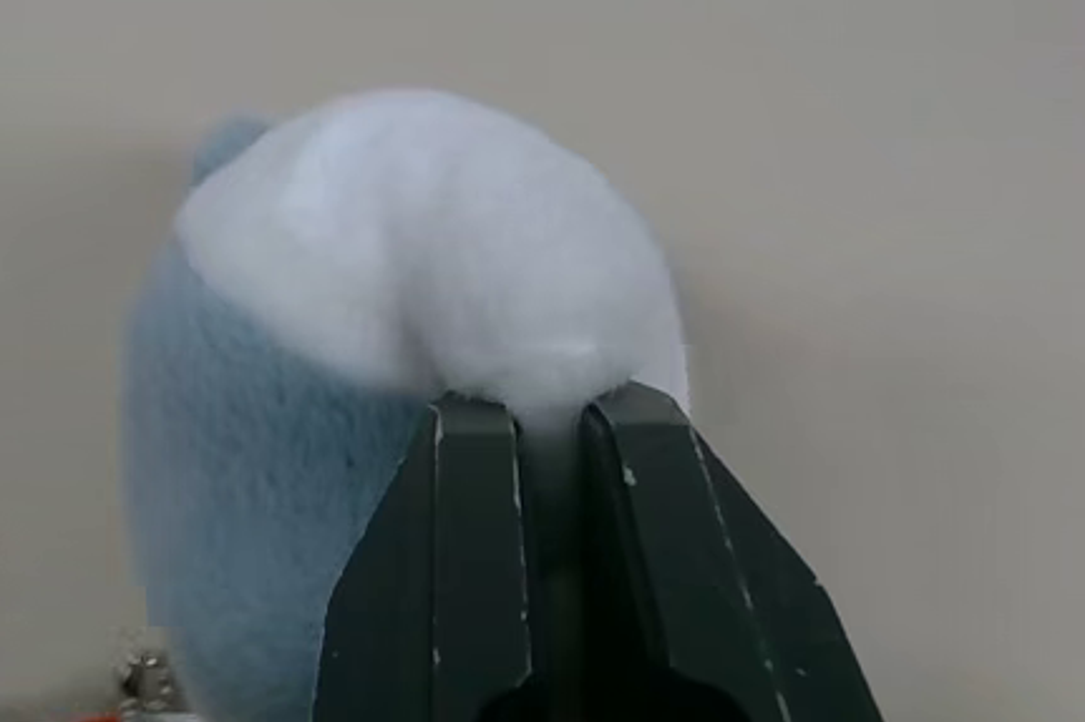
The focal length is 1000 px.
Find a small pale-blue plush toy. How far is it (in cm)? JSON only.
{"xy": [381, 252], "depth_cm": 10.0}
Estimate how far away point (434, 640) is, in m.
0.062
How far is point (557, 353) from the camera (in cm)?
8.7
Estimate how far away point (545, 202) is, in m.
0.097
